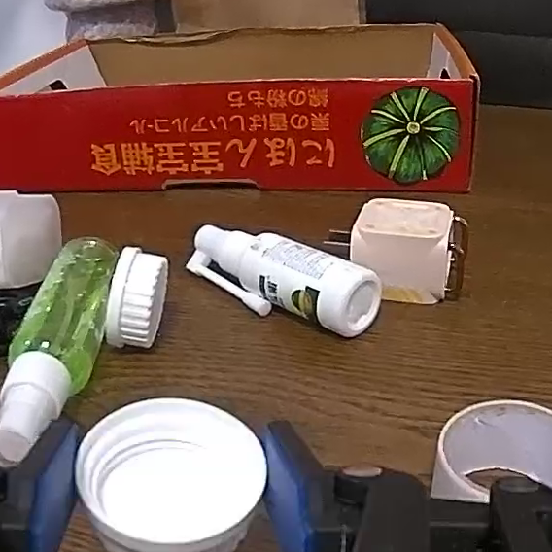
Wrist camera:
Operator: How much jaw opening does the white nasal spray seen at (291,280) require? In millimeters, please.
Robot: About 29 mm
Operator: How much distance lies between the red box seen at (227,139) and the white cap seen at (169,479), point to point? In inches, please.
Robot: About 12.9 in
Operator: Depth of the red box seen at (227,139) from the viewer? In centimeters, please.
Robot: About 43.4 cm
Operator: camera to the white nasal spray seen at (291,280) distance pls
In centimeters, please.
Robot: About 29.5 cm
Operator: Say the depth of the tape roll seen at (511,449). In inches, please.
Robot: About 7.9 in
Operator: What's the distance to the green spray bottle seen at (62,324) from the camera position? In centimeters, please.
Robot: About 27.1 cm
